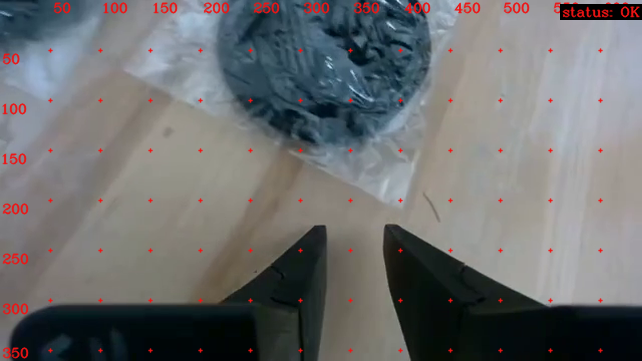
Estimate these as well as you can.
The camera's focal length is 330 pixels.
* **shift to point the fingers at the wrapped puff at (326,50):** Left: 0.01 m, up: 0.06 m
